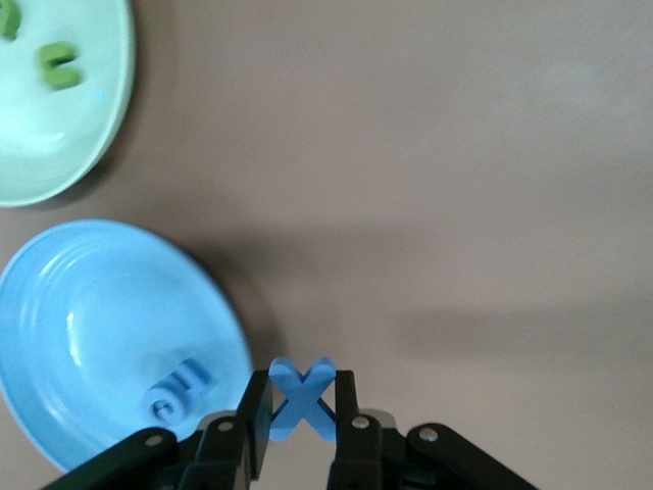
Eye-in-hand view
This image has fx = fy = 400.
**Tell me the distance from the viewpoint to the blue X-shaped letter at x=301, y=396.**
Depth: 14.4 centimeters.

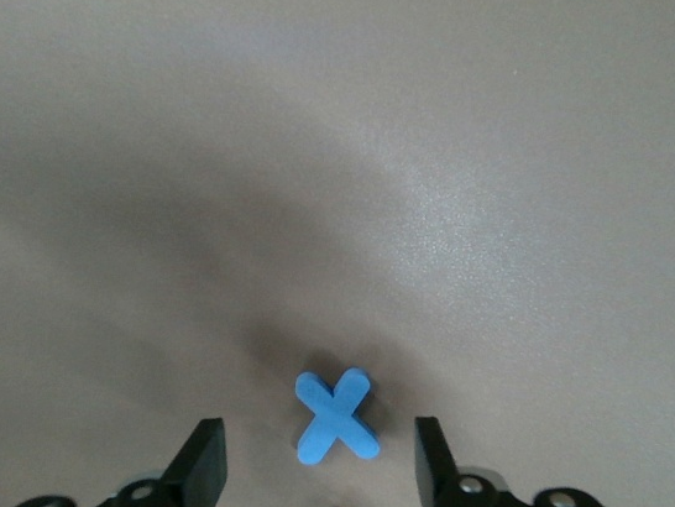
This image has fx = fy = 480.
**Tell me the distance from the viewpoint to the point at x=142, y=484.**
Depth: 11.3 centimeters.

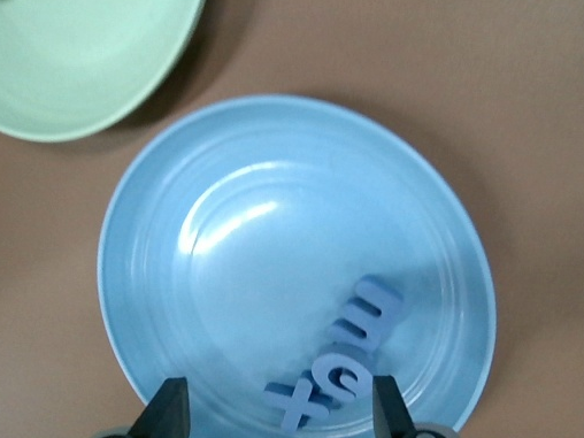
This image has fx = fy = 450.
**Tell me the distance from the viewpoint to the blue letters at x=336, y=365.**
Depth: 21.9 centimeters.

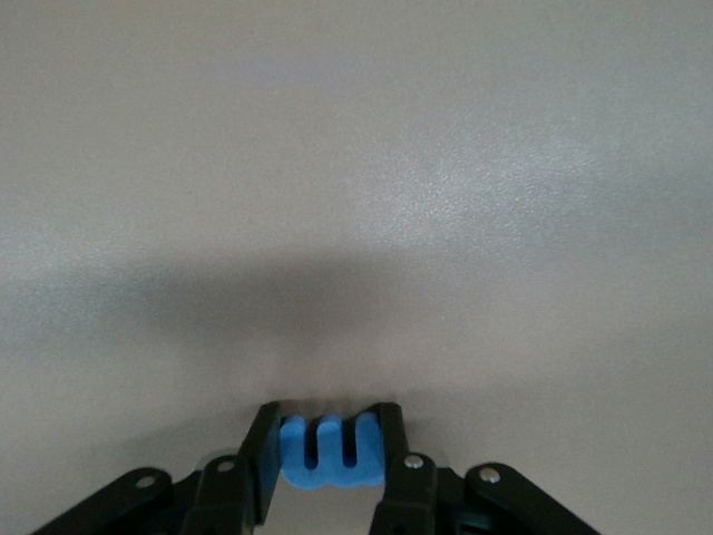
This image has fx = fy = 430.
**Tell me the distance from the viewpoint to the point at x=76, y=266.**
Depth: 15.0 centimeters.

